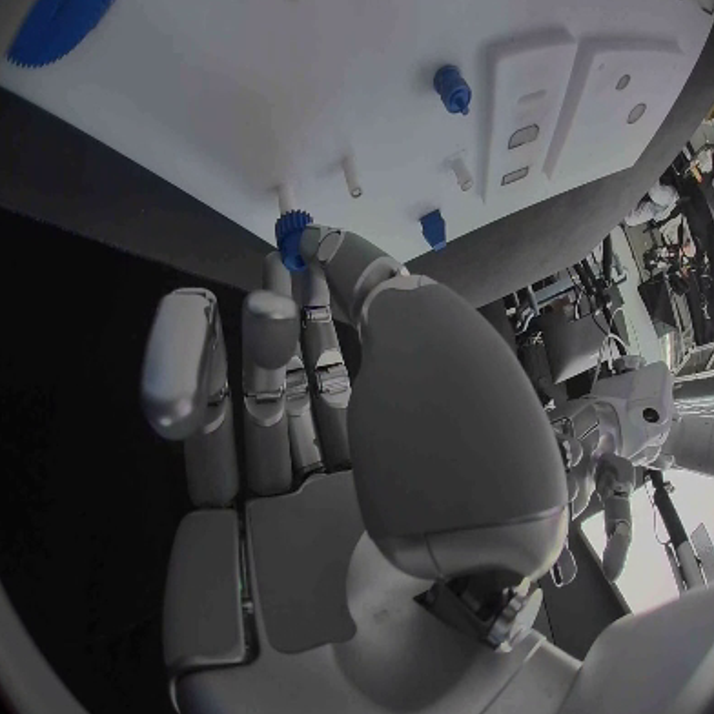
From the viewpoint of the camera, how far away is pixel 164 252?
0.425ft

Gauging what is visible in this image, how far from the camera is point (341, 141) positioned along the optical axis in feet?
0.332

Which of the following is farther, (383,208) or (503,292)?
(503,292)

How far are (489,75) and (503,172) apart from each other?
74 mm

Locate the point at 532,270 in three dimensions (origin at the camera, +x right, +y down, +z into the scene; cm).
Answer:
(37.8, -14.2, 43.1)

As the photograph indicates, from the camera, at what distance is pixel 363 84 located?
7.7 cm

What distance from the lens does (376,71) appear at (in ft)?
0.237

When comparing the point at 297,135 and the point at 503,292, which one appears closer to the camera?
the point at 297,135

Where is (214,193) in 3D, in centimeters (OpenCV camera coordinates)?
(-7.5, -6.5, 10.3)

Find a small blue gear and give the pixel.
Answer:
(290, 234)

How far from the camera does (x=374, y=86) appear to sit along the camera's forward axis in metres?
0.078

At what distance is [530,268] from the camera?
0.410 metres

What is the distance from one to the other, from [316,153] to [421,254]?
172 millimetres

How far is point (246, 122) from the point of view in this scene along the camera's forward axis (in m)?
0.078

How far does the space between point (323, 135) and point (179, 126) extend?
0.213 feet

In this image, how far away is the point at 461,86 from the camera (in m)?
0.072

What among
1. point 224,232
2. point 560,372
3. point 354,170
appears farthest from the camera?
point 560,372

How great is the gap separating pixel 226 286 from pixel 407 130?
0.175 meters
